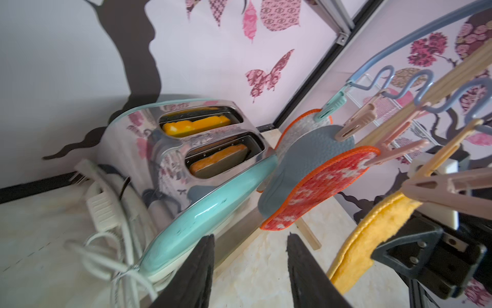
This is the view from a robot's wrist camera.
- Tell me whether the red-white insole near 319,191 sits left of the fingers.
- No.
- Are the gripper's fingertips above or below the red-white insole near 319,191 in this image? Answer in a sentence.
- The gripper's fingertips appear below the red-white insole near 319,191 in the image.
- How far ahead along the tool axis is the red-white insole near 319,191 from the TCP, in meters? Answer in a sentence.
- For the fingertips to be even with the red-white insole near 319,191, the arm must advance 0.122m.
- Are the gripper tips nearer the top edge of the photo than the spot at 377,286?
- Yes.
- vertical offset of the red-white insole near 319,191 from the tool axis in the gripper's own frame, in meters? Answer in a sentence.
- The gripper's vertical error to the red-white insole near 319,191, expressed in its own frame, is 0.068m down.
